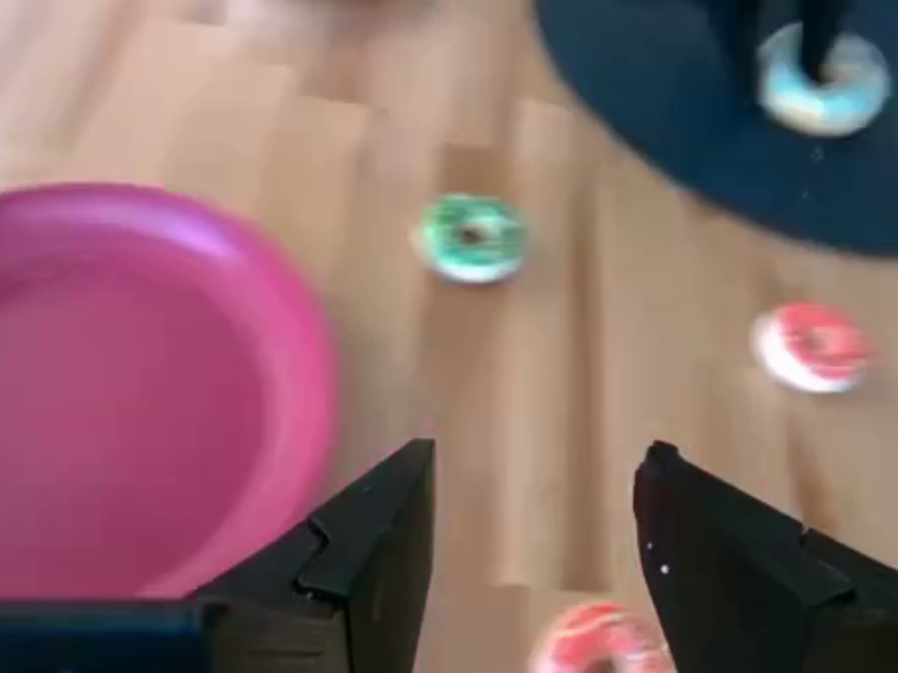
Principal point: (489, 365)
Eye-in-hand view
[request] Using a camera-centered coordinate system with x forward, y left, z up, where is the tiny green donut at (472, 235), in centimeters?
[reply] (31.0, 0.7, 6.2)
